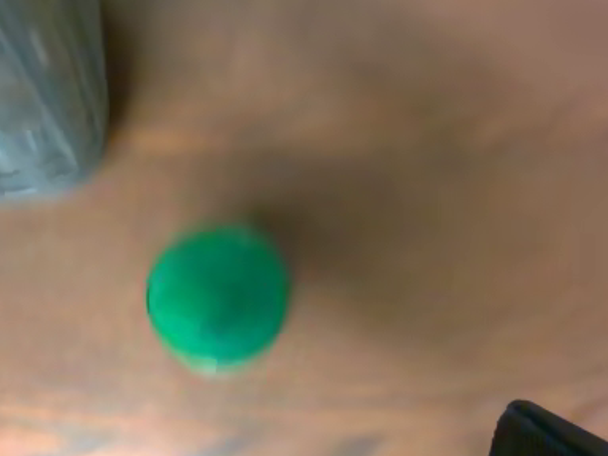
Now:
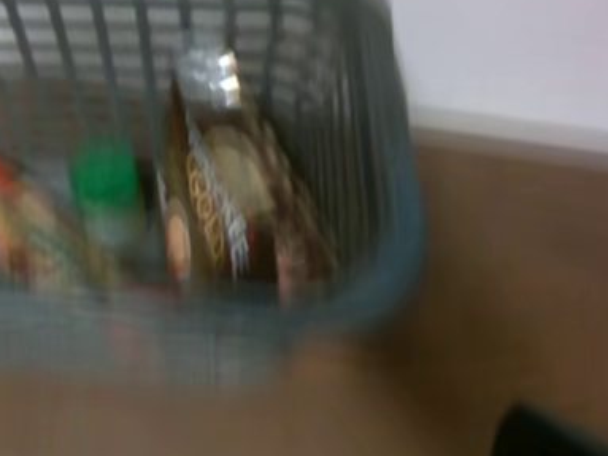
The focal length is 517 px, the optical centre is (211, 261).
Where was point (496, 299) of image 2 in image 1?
[430, 19]
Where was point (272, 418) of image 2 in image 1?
[118, 250]
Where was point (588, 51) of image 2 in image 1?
out of view
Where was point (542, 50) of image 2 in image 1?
out of view
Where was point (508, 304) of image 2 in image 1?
[449, 21]
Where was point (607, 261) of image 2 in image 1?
out of view
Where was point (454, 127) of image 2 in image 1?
out of view
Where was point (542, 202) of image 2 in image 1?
out of view
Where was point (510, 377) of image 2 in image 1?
[459, 123]
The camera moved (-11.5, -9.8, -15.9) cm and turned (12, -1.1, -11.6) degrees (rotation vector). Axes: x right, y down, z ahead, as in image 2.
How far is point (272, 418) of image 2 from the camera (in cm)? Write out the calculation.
Match in image 1: (118, 250)
Lens distortion: small
With the camera's turn undone = (118, 250) rotated by (-12, 1.1, 11.6) degrees = (120, 341)
Parallax in x = 120 − 272 = -152 px
Pixels from centre = 120 − 211 = -91 px
Depth = (focal length × move right − pixels from centre × move ahead) / parallax = (517 × (-11.5) − (-91) × (-15.9)) / (-152) = (-5945.5 − 1446.9) / (-152) = -7392.4 / (-152) = 48.6 cm
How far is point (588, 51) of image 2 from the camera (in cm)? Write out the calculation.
Match in image 1: out of view, so can't triangulate
Estimated depth ≈ 55.0 cm
